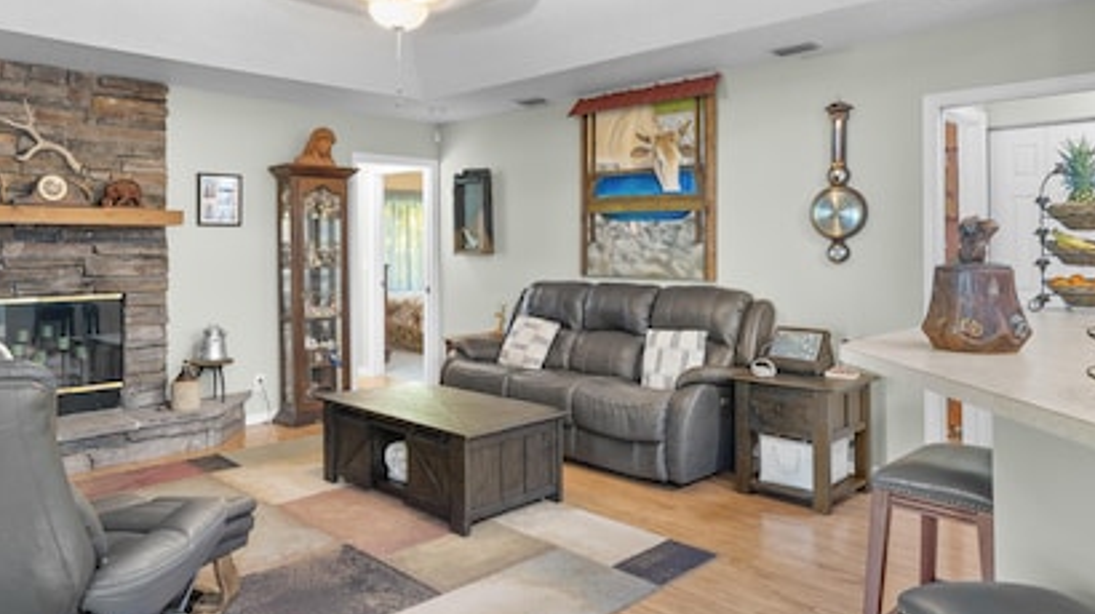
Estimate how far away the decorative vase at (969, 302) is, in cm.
171.6
